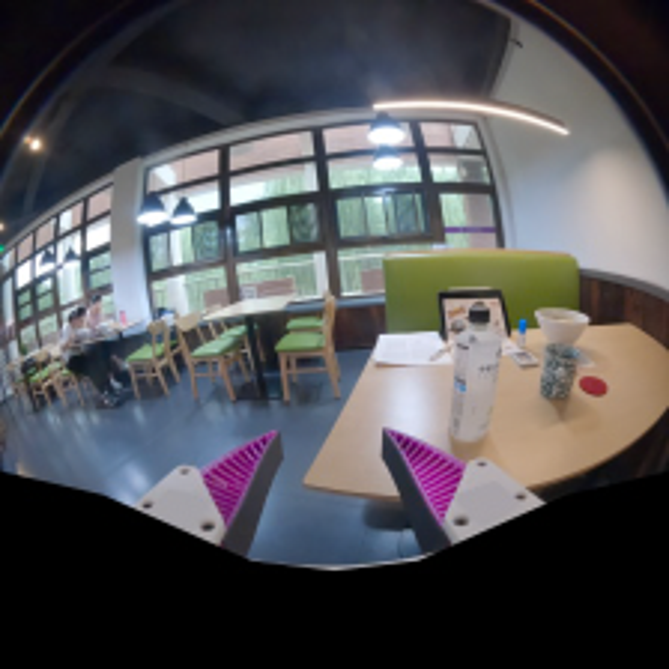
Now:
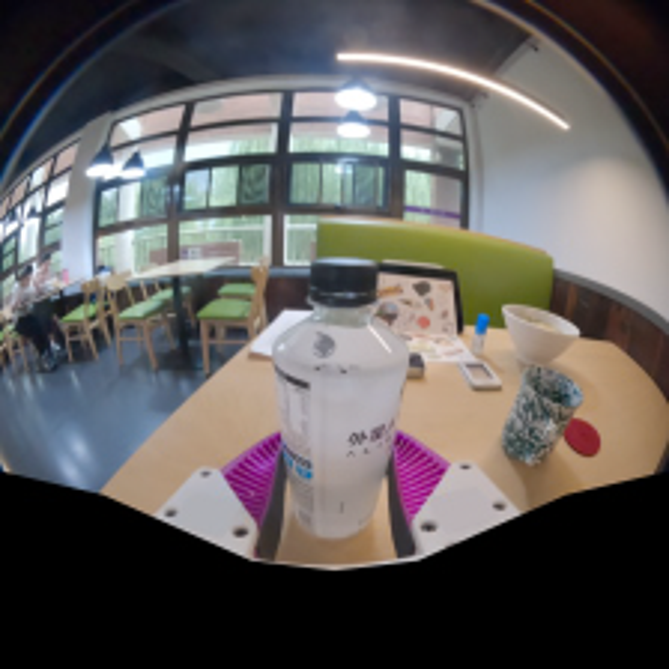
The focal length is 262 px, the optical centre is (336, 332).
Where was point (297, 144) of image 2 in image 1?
[336, 180]
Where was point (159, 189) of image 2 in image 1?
[211, 233]
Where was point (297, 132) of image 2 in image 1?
[333, 169]
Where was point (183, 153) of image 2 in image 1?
[228, 197]
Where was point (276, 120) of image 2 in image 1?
[313, 159]
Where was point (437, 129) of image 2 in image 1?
[458, 147]
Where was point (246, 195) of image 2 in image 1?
[298, 234]
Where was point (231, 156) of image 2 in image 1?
[275, 198]
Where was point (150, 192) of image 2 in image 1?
[203, 236]
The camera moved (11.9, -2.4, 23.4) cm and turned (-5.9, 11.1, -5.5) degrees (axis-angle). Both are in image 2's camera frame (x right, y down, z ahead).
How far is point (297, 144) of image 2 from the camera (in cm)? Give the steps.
In image 1: (336, 180)
Lens distortion: too large to triangulate
Depth ≈ 244.5 cm
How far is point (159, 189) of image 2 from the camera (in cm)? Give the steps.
In image 1: (211, 233)
Lens distortion: too large to triangulate
Depth ≈ 224.3 cm
